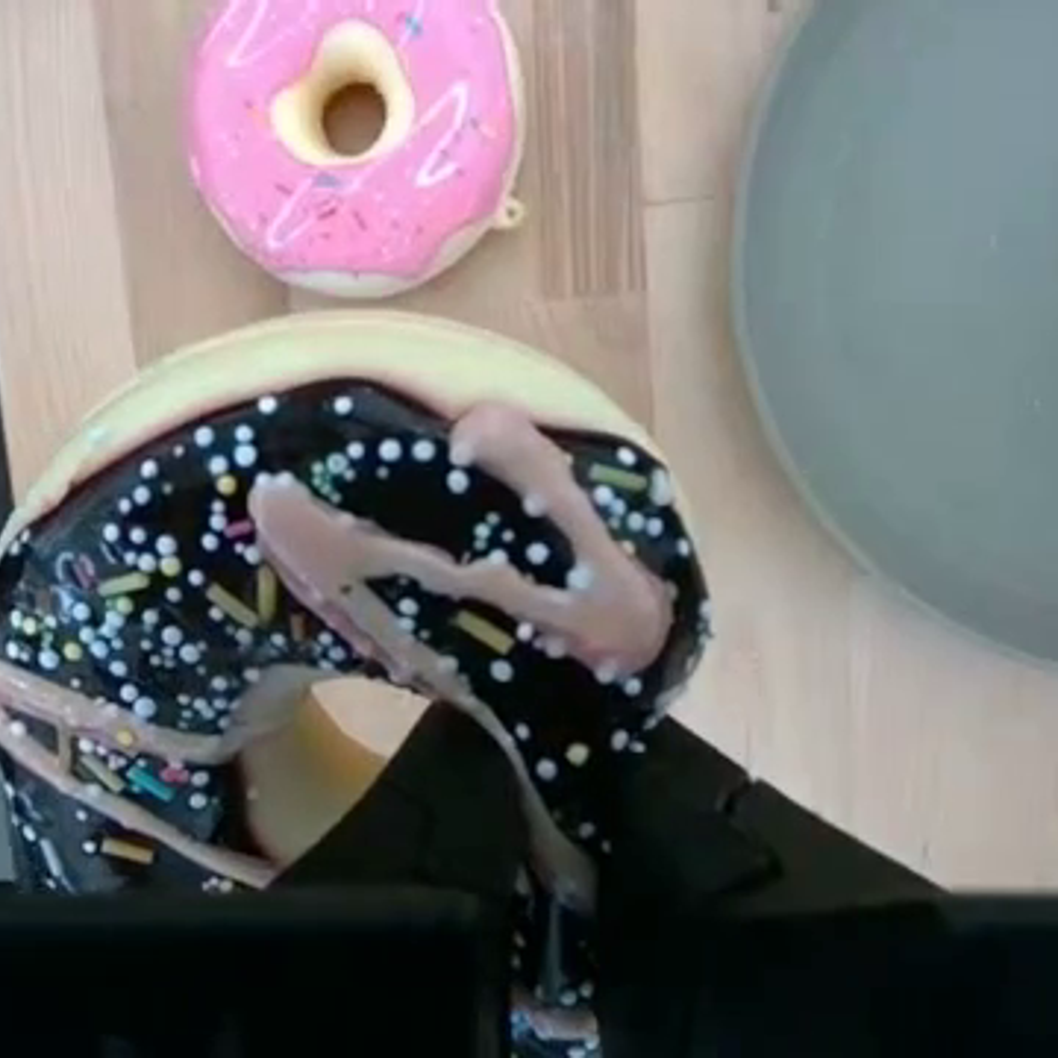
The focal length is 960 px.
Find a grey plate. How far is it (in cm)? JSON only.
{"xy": [1018, 151], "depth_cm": 20.9}
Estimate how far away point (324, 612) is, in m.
0.080
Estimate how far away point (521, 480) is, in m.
0.075
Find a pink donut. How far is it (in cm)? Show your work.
Location: (354, 221)
Edge pixels: (189, 148), (518, 148)
Apparent span = 518 - 189 = 329 px
Physical span ≈ 7.7 cm
Depth = focal length · physical span / apparent span = 960 · 7.7 / 329 = 22.5 cm
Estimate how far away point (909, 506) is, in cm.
21.7
